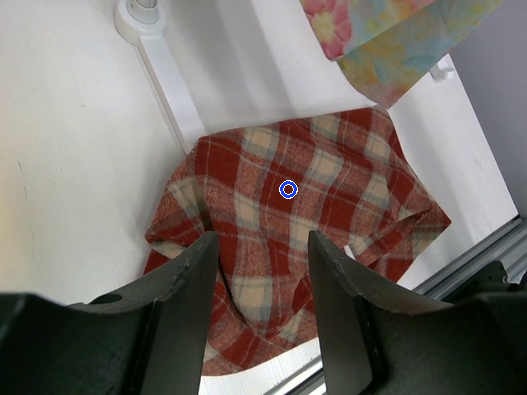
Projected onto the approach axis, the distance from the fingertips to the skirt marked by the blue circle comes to 17.5cm.
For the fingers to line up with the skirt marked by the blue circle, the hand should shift 3.1cm to the right.
